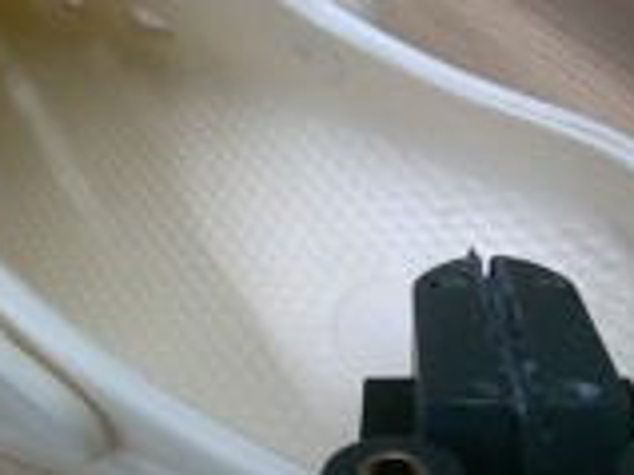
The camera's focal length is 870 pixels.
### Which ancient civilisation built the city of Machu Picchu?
Machu Picchu was built by the Inca civilisation in the fifteenth century.

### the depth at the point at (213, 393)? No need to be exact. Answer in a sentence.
I'd say 18 centimeters.

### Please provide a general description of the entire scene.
A cream-coloured, clog-like shoe with a textured insole fills most of the view. The dark jaws of a gripper appear at the lower right, in front of the shoe. A brown surface with a wood-like grain is visible at the upper right.

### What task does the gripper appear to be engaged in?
Apparently handling or picking up a shoe.

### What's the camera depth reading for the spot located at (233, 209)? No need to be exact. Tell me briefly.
About 20 centimeters.

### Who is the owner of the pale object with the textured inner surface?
The photo cannot show that.

